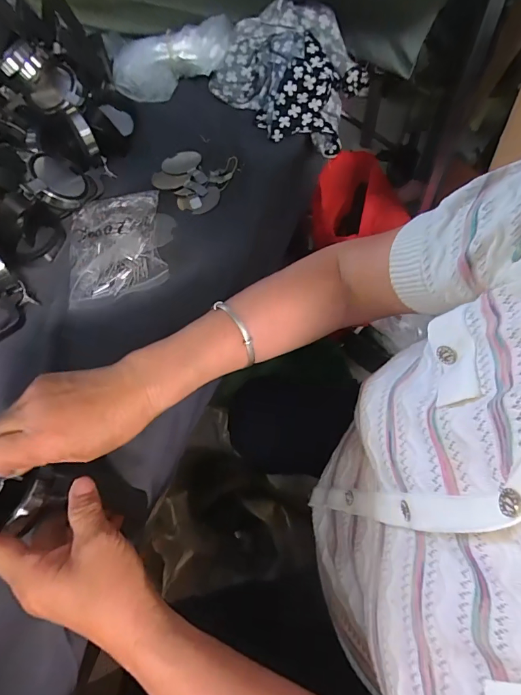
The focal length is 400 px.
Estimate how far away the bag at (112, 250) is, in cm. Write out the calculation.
Endpoints: (157, 191), (71, 309)
True span ≈ 17.3 cm
Apparent span = √((157 - 71)² + (309 - 191)²) = 146 px
Depth = focal length × true span / apparent span = 400 × 17.3 / 146 = 47.4 cm
